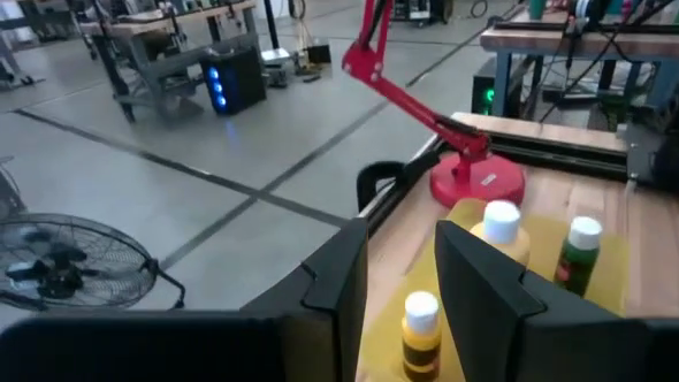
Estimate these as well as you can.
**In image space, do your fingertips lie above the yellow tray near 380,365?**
Yes.

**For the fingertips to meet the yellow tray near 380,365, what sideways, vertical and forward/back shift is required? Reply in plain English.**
0.1 inches to the left, 7.9 inches down and 5.7 inches forward.

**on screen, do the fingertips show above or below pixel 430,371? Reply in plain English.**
The fingertips appear above pixel 430,371 in the picture.

